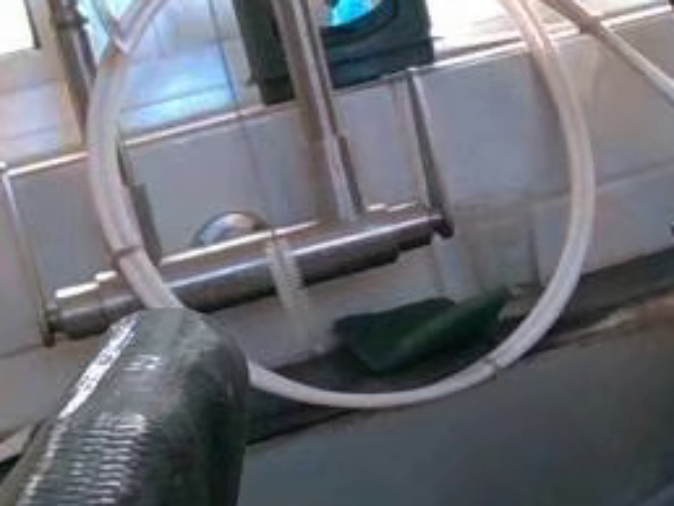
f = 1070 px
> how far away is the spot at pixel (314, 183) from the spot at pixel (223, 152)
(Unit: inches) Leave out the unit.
2.2
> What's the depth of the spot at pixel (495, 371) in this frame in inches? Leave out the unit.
18.0
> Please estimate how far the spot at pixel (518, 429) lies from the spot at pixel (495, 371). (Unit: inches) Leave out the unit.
1.4
